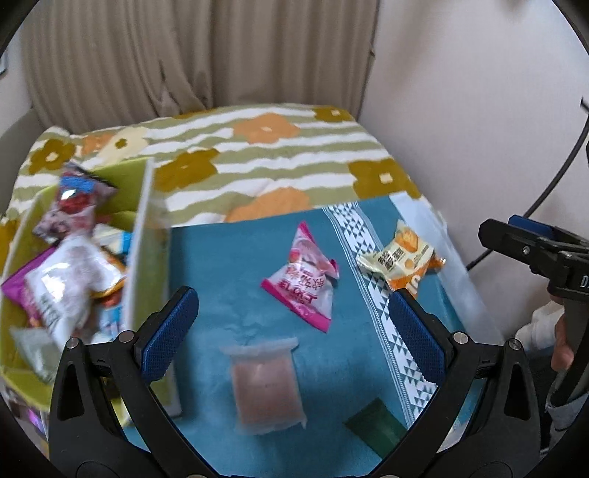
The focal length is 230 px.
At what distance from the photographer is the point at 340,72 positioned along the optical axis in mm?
1124

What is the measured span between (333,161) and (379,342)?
2.235 feet

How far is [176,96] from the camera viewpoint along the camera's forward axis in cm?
93.3

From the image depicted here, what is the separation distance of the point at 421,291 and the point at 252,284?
0.26 m

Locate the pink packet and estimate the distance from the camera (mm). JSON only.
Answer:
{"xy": [304, 283], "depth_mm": 271}

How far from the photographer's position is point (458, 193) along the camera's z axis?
0.72 metres

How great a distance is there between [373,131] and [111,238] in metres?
1.38

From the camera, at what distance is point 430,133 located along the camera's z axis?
0.80 metres

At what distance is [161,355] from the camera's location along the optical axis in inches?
2.58

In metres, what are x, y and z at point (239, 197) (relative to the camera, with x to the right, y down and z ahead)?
(-0.170, -0.092, 0.674)

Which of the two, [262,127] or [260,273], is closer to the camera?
[260,273]

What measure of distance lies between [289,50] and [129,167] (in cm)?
116.9

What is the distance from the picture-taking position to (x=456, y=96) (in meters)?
0.59

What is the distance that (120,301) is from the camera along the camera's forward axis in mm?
166

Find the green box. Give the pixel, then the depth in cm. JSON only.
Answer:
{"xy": [147, 265], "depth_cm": 20.1}

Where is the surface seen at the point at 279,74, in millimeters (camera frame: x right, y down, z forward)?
(-87, -880, 1084)

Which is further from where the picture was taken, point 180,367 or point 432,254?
point 432,254

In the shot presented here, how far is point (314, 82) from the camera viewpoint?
1.15m

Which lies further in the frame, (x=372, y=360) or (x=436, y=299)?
(x=436, y=299)
